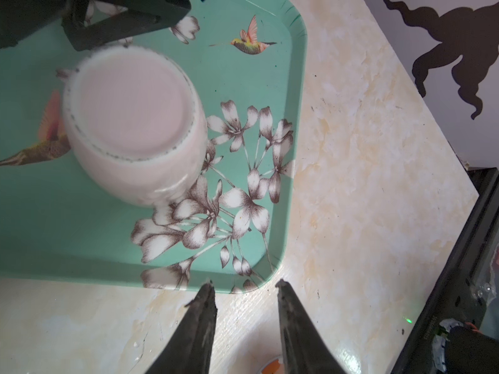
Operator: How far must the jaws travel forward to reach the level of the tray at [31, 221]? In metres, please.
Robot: It's 0.065 m.
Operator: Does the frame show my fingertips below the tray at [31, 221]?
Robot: Yes.
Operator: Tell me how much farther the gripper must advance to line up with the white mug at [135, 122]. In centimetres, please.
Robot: 3.4 cm or so.
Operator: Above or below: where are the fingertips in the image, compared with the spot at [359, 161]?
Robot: The fingertips appear below the spot at [359, 161] in the image.
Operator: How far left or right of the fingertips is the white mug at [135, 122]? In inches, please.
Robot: 1.9 in to the left to line up with the white mug at [135, 122].
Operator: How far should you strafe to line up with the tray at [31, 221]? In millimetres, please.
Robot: Around 155 mm to the left.
